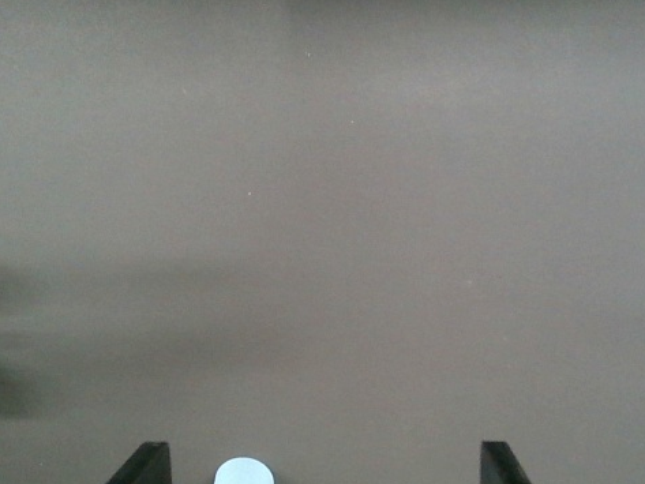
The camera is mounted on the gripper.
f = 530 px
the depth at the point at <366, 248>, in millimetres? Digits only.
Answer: 603
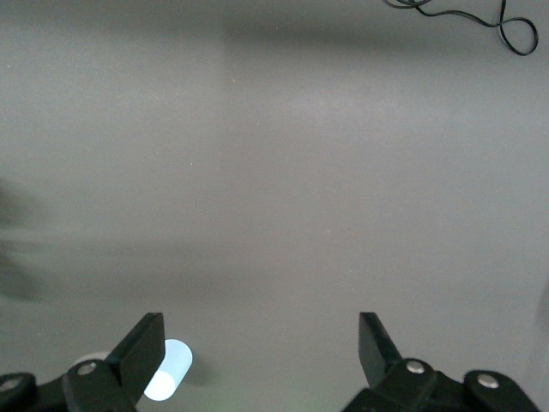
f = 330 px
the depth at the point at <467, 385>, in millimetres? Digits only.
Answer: 98
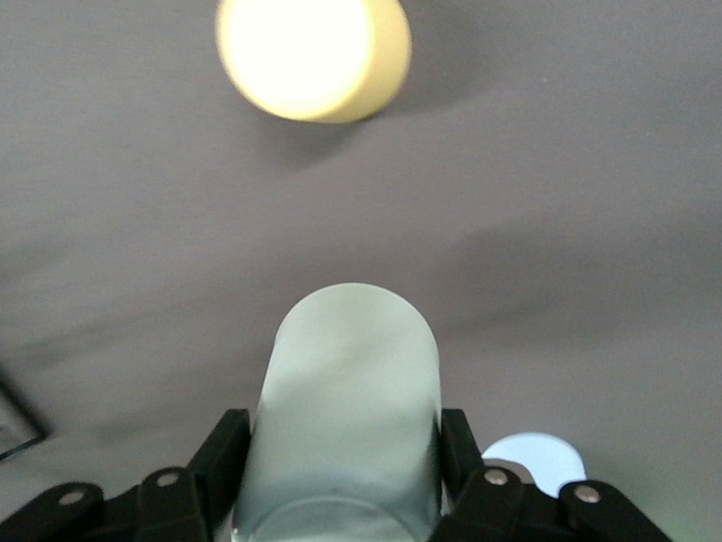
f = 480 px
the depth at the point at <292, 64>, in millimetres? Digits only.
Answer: 172
